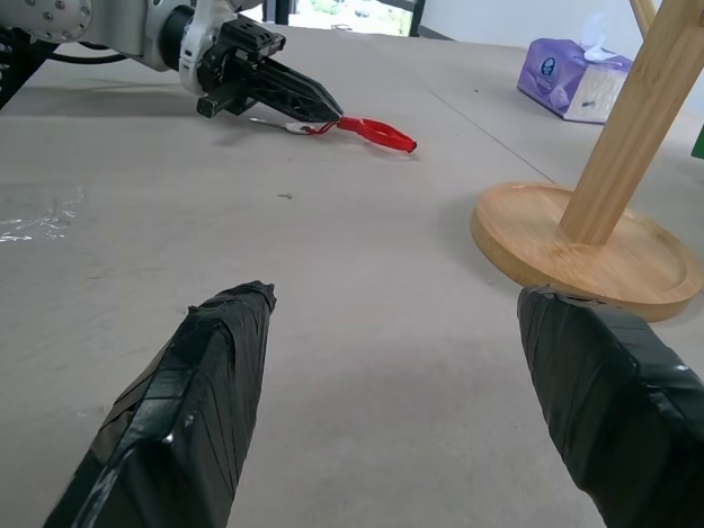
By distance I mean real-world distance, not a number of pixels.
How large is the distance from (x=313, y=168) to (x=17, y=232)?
17.7 centimetres

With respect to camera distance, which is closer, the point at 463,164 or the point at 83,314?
the point at 83,314

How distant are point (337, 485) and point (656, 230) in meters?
0.267

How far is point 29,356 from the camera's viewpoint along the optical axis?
164mm

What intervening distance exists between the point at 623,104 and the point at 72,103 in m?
0.378

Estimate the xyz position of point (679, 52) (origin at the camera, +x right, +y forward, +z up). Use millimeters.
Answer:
(152, 205, 99)

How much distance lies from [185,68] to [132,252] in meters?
0.176

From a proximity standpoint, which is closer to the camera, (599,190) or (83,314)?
(83,314)

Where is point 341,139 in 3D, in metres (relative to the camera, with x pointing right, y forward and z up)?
(-0.008, 0.361, 0.102)

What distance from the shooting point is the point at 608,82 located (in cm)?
47.7

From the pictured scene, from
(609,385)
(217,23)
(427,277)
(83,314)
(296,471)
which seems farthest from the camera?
(217,23)

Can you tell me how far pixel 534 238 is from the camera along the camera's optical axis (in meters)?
0.261

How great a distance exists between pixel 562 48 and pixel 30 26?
19.72 inches

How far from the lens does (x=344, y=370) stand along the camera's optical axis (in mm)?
180

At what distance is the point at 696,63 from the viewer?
20.7 cm

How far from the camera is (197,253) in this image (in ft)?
0.731

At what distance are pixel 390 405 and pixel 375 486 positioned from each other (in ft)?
0.108

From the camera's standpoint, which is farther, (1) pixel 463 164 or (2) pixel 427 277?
(1) pixel 463 164

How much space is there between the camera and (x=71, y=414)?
148 millimetres

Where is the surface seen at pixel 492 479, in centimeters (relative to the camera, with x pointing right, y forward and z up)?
(4.9, 15.3, -7.4)

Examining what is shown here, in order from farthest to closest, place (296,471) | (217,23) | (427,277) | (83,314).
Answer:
(217,23) → (427,277) → (83,314) → (296,471)

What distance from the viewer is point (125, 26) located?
0.323 metres

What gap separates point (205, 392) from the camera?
0.204ft
